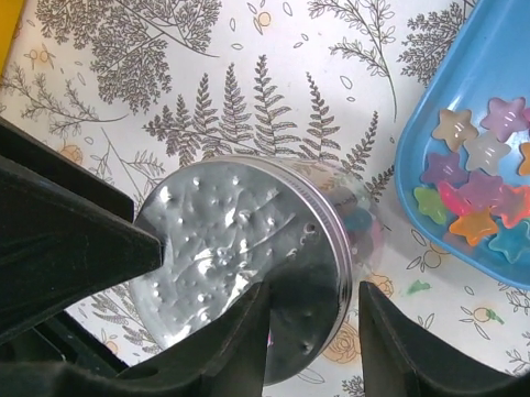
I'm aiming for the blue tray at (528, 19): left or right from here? My answer: right.
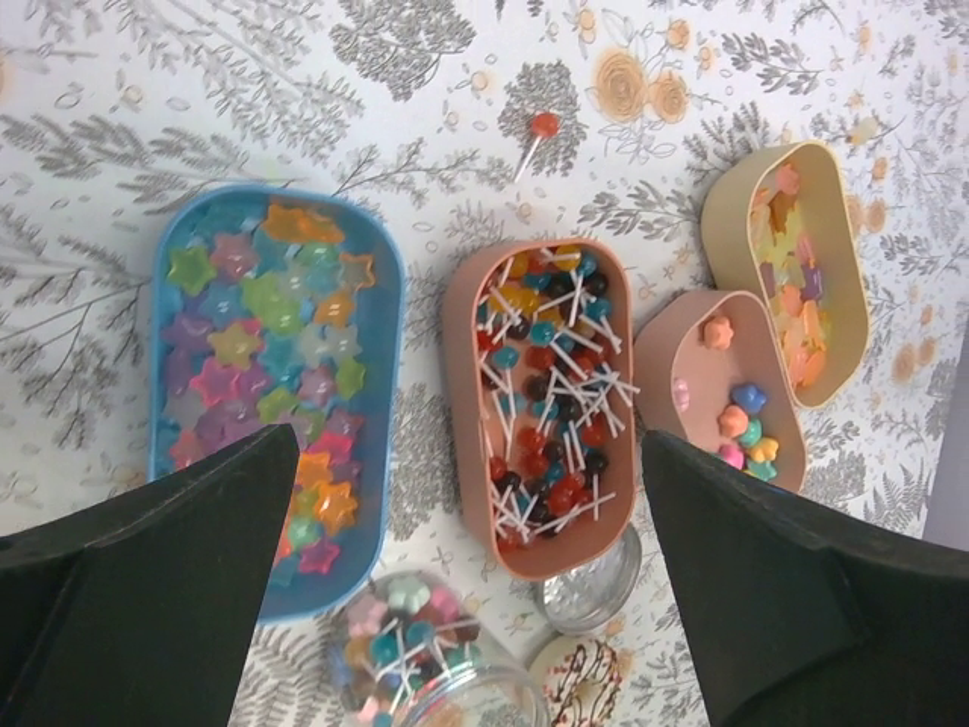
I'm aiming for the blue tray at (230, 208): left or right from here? My answer: left.
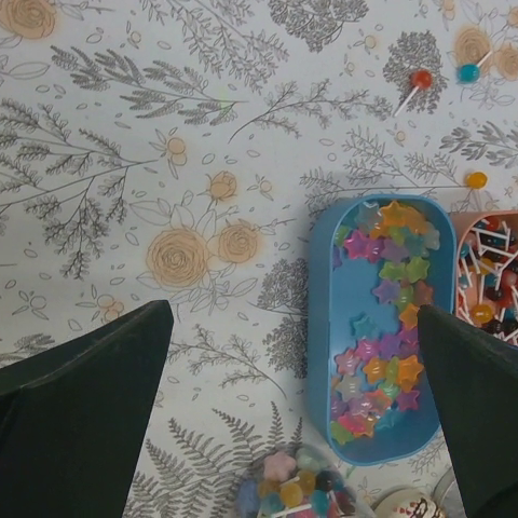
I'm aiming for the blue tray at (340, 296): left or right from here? My answer: right.
